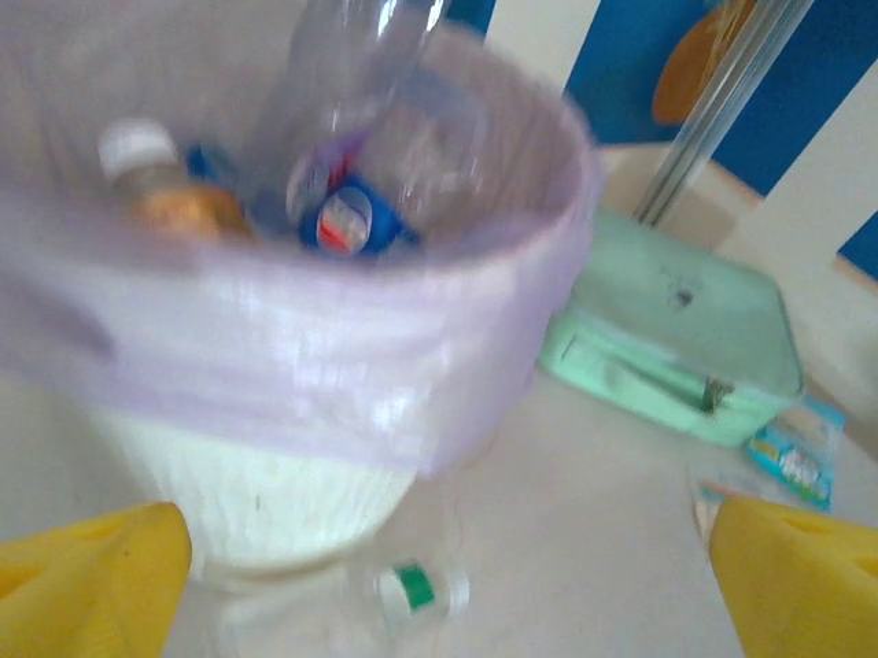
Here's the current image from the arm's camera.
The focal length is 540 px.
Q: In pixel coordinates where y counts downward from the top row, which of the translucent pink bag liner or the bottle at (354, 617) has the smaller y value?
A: the translucent pink bag liner
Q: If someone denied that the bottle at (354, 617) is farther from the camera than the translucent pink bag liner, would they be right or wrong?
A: wrong
